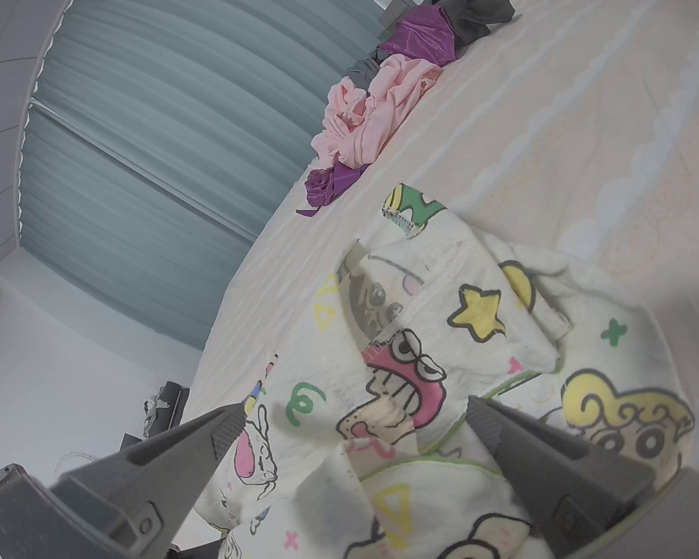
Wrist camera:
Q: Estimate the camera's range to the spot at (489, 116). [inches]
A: It's roughly 6 in from the lens.
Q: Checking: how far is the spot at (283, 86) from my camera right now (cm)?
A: 116 cm from the camera.
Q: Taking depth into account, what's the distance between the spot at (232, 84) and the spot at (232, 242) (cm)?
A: That's roughly 111 cm.
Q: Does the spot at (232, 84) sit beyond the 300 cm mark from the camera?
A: Nope
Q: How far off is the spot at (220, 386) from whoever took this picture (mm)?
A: That's 408 mm.
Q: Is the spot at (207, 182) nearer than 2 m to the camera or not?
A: Yep
